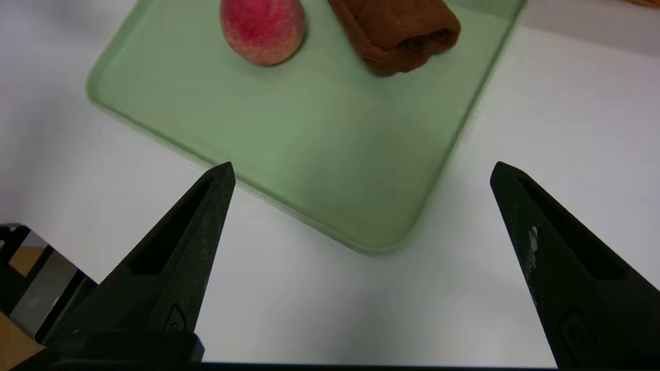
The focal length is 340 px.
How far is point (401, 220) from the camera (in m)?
0.254
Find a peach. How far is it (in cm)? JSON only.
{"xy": [262, 23], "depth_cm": 26.4}
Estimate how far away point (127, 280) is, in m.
0.070
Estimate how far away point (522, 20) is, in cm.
27.6
